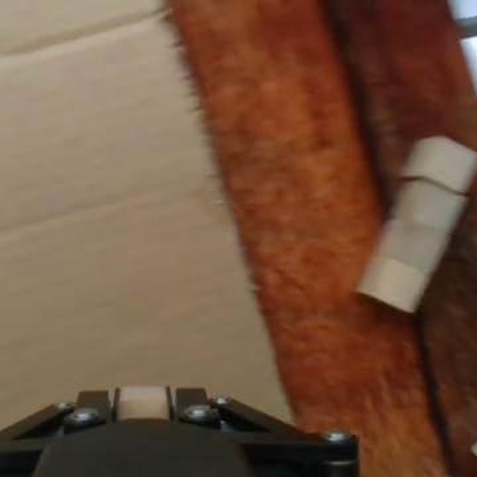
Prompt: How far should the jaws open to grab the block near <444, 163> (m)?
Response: about 0.020 metres

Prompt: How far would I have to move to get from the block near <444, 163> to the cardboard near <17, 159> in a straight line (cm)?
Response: about 19.4 centimetres

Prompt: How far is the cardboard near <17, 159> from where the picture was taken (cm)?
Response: about 28.1 centimetres

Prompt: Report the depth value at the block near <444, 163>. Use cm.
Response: about 26.9 centimetres

